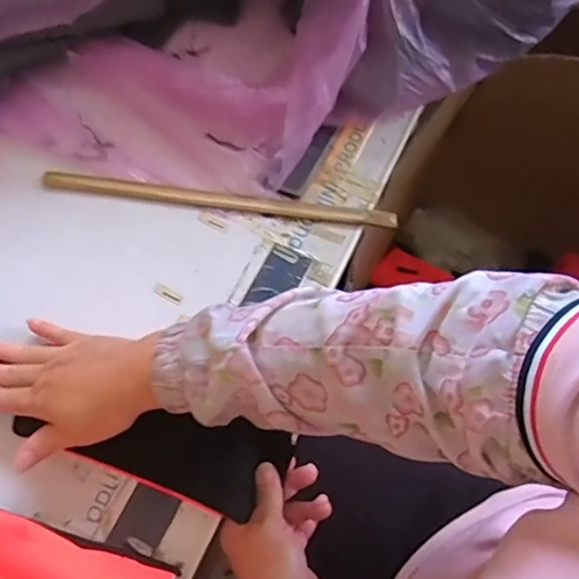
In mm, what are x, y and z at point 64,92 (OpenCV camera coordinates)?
(-228, -199, 590)

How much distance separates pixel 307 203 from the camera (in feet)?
1.838

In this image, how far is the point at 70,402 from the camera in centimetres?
42.6

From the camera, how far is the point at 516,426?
0.878 ft

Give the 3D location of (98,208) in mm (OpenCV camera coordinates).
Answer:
(-182, -78, 556)

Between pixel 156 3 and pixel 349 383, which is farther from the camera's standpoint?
pixel 156 3

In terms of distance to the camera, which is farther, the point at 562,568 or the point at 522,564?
the point at 522,564

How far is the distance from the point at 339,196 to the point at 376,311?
0.257m

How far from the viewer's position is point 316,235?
551 mm

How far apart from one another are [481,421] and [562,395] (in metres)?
0.040

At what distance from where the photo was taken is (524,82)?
38.15 inches

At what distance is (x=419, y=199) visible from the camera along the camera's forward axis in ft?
4.225

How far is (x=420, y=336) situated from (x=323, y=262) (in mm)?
242

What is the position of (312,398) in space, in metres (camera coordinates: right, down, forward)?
(0.014, 0.066, 0.350)

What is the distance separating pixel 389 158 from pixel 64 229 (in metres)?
0.324

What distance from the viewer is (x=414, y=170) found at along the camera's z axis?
1232mm

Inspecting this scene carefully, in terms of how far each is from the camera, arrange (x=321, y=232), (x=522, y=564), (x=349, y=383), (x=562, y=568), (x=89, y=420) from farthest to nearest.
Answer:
(x=321, y=232) → (x=89, y=420) → (x=349, y=383) → (x=522, y=564) → (x=562, y=568)

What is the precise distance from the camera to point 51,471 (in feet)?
1.561

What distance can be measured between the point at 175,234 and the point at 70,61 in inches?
8.60

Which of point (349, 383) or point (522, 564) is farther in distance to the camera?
point (349, 383)

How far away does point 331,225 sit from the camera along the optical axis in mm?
556

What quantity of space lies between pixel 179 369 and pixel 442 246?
1.019 meters

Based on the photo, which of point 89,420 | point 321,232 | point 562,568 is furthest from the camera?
point 321,232
